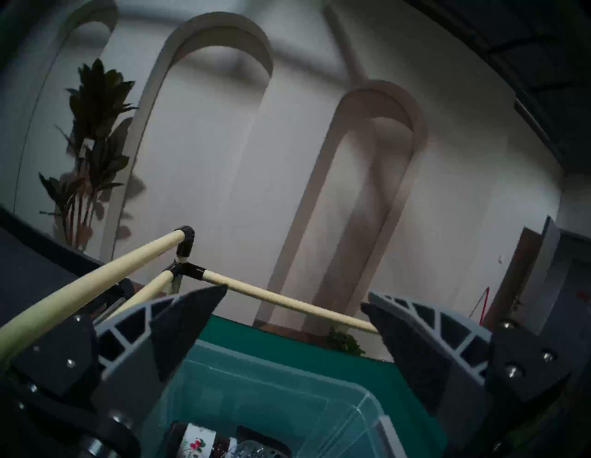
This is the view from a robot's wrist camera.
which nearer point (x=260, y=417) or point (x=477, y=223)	point (x=260, y=417)
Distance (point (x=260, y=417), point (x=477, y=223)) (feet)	8.7
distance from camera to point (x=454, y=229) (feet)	6.6
